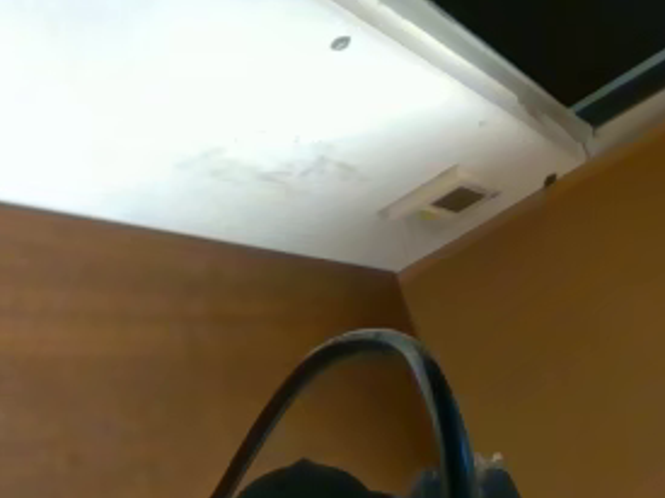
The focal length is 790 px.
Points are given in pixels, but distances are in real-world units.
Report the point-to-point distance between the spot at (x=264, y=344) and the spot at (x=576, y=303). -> about 45.3 cm
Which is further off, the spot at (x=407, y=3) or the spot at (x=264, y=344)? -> the spot at (x=264, y=344)
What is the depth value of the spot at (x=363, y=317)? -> about 116.6 cm
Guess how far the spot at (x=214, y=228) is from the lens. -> about 96.6 cm
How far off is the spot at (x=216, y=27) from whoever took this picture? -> about 63.9 cm
